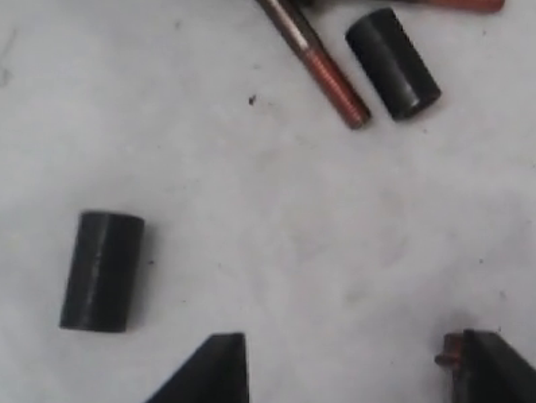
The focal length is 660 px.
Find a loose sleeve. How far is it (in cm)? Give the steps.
Pixel: (103, 270)
Opposite edges: (92, 331), (115, 213)
Apparent size = √((115 - 92)² + (331 - 213)²) = 120 px
Actual size ≈ 3.3 cm
Distance from the camera = focal length · actual size / apparent size = 660 · 3.3 / 120 = 18.1 cm
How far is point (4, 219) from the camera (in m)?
0.199
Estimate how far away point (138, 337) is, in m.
0.197
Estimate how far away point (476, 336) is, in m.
0.113
